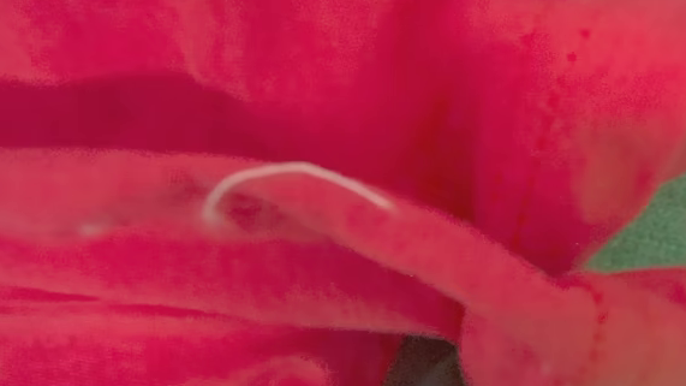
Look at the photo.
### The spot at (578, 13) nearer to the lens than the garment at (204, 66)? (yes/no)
Yes.

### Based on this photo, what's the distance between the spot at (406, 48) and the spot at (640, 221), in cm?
4.0 centimetres.

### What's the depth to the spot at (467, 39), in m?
0.069 metres.

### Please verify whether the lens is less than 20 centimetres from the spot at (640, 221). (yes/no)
Yes.

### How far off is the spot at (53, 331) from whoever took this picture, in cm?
10.9 centimetres.

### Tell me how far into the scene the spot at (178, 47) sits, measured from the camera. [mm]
86 millimetres.

